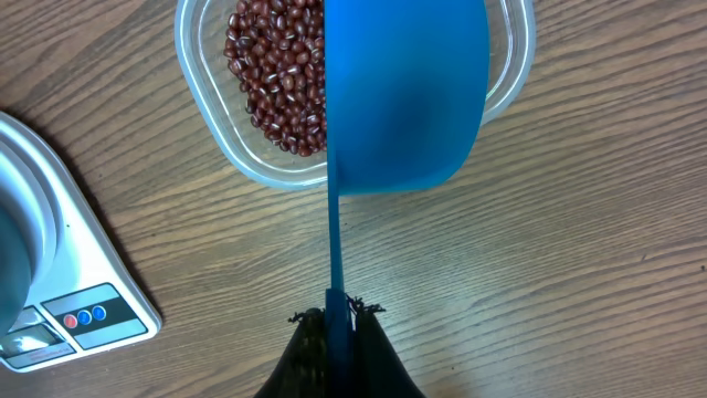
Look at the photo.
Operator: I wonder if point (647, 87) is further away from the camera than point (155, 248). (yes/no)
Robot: No
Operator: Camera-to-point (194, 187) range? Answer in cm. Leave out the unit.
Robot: 27
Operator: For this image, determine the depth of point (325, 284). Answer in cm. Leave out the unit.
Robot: 29
